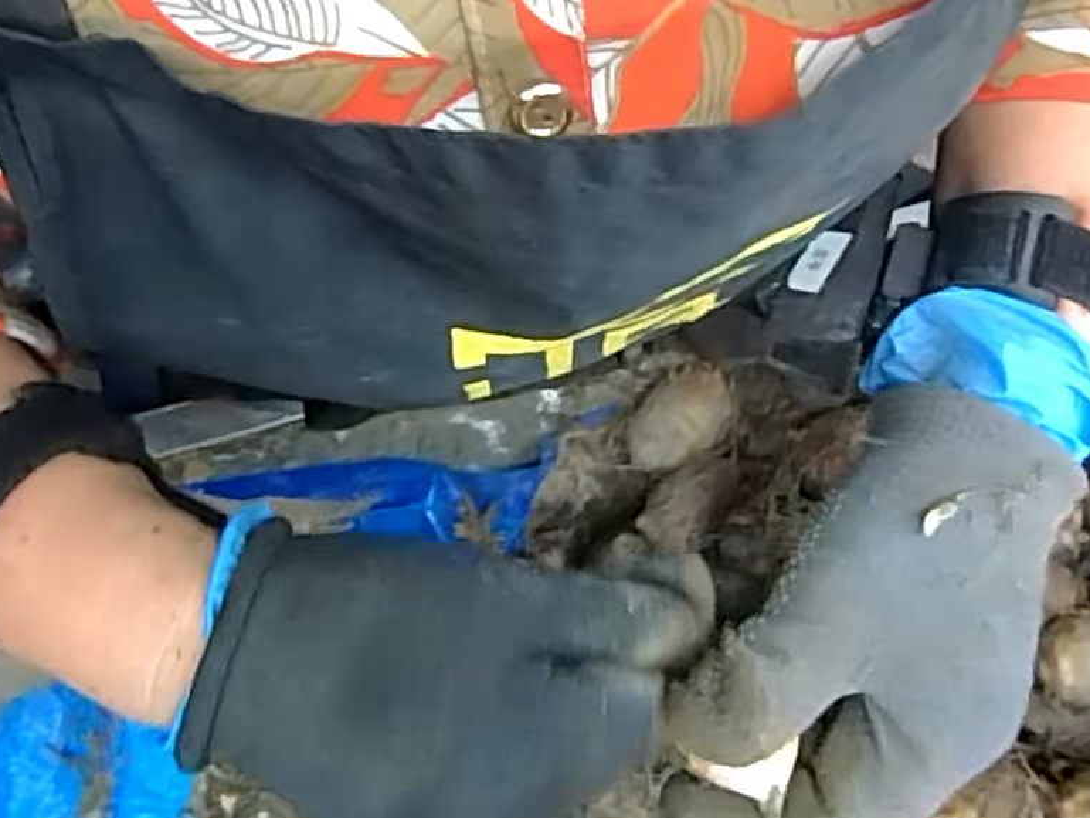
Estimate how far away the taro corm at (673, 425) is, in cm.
42.9
